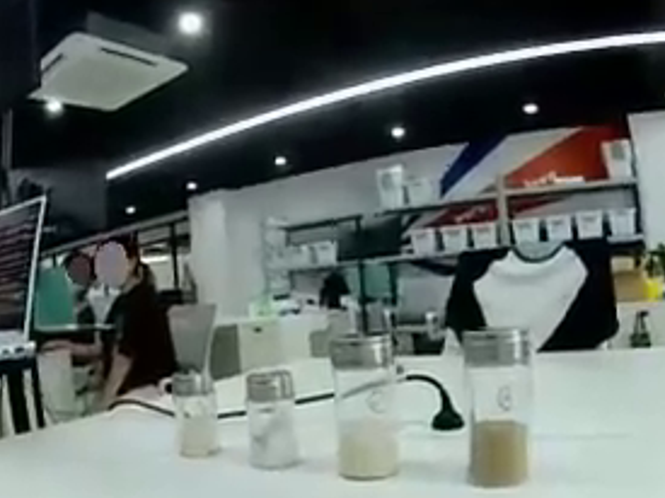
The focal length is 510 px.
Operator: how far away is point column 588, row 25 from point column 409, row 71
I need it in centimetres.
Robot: The estimated distance from point column 588, row 25 to point column 409, row 71 is 159.5 centimetres.
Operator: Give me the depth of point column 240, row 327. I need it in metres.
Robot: In camera coordinates, point column 240, row 327 has a depth of 3.505 metres.
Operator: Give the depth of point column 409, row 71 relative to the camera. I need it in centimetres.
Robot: The camera sees point column 409, row 71 at a depth of 389.8 centimetres.
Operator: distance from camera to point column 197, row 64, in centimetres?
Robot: The estimated depth of point column 197, row 64 from the camera is 388.4 centimetres.
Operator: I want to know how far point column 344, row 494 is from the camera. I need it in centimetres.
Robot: The estimated depth of point column 344, row 494 from the camera is 37.5 centimetres.
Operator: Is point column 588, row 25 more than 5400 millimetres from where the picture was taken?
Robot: no
